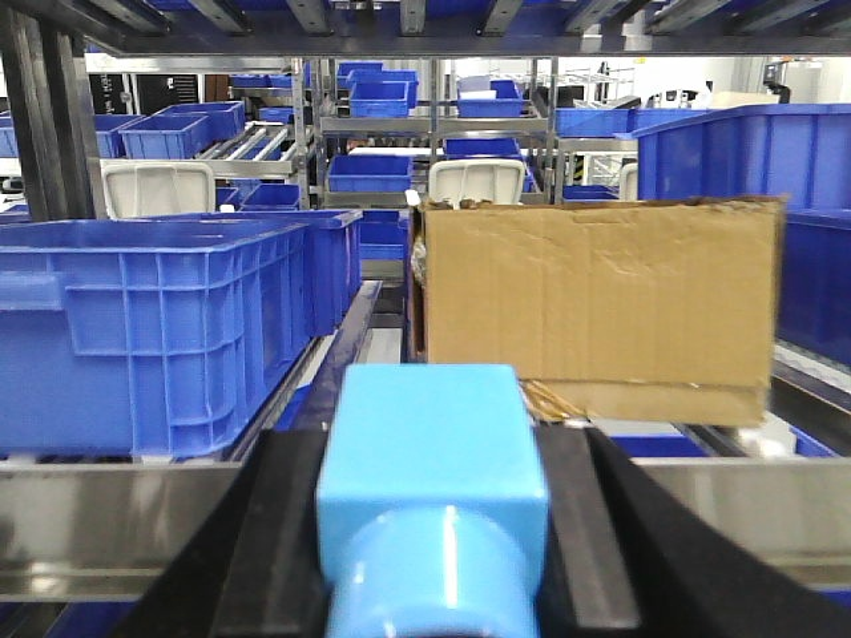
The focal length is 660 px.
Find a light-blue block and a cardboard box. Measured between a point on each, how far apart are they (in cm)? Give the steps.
Light-blue block: pixel (432, 497), depth ≈ 8.5 cm
Cardboard box: pixel (636, 306), depth ≈ 55.1 cm
Difference in the image plane ≈ 17.9 cm
Depth difference = 55.1 − 8.5 = 46.6 cm
Total distance = √(difference in the image plane² + depth difference²) = √(17.9² + 46.6²) = 49.9 cm
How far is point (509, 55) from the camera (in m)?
1.07
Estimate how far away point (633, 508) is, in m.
0.09
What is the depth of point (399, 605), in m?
0.07
